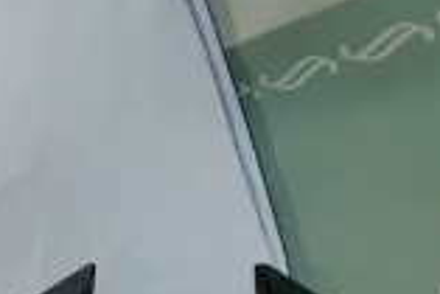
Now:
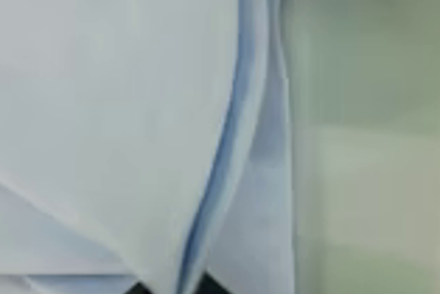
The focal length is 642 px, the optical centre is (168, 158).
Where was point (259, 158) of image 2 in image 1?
out of view
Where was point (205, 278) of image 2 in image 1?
on the gripper
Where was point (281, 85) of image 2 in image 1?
out of view
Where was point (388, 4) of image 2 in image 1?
out of view
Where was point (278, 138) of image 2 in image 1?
out of view
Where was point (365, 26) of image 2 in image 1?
out of view
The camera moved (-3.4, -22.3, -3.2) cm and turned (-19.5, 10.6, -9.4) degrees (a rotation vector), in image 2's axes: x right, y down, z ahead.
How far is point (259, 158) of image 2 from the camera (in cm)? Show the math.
In image 1: out of view, so can't triangulate
Depth by eye ≈ 21.4 cm
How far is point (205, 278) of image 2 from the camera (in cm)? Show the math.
In image 1: it moves with the camera, so can't triangulate
Depth by eye ≈ 18.0 cm
